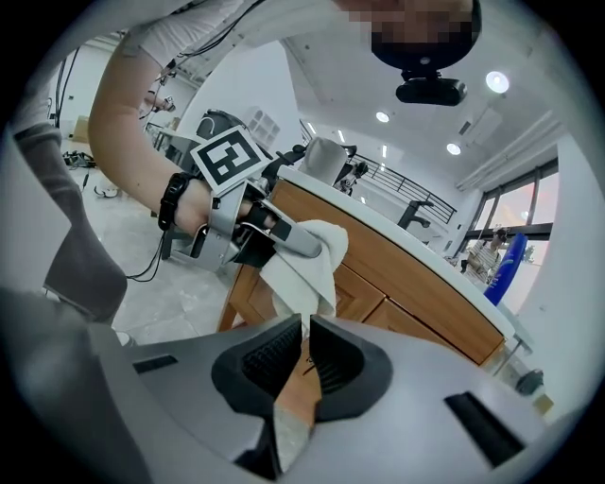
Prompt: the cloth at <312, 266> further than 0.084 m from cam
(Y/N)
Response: Y

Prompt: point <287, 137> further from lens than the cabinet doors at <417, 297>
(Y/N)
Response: Y

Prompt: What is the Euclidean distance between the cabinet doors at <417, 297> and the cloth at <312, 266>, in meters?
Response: Roughly 0.2 m

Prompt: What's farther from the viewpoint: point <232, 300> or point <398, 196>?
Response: Point <398, 196>

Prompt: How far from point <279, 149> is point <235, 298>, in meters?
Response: Roughly 5.1 m

